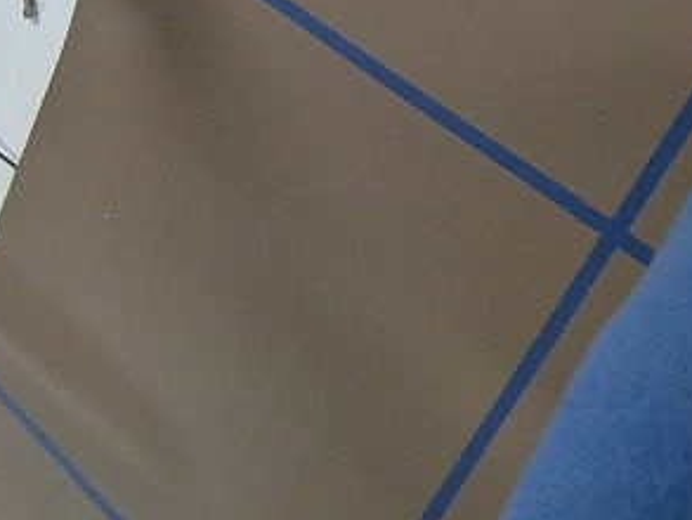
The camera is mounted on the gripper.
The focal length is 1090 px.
Question: Is the surface at (511, 228) less than 0.4 metres from the camera? Answer yes or no.
Answer: no

Question: I need to know which of the surface at (556, 280) and the surface at (76, 131) is farther from the camera. Reply in plain English.
Answer: The more distant is the surface at (76, 131).

Question: Relative to the camera, is the surface at (310, 417) nearer than the surface at (27, 13)? Answer yes or no.
Answer: yes

